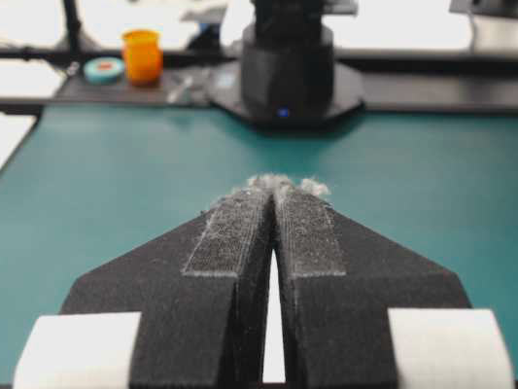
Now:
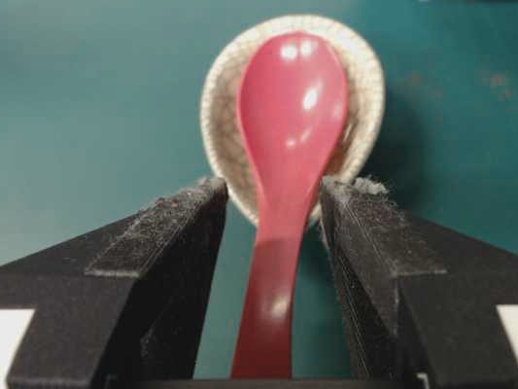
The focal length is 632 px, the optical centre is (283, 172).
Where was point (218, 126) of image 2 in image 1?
out of view
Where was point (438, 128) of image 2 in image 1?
out of view
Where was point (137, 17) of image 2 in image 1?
out of view
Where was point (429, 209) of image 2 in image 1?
out of view
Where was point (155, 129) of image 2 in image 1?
out of view
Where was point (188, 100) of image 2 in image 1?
out of view
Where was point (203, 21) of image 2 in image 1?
out of view
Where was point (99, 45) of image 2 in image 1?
out of view
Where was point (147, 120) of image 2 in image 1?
out of view
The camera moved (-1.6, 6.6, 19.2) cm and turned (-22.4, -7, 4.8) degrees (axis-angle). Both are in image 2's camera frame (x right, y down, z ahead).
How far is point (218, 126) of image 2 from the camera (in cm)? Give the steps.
In image 1: out of view, so can't triangulate
Estimated depth ≈ 21.9 cm
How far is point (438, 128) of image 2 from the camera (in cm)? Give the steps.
In image 1: out of view, so can't triangulate
Estimated depth ≈ 23.5 cm
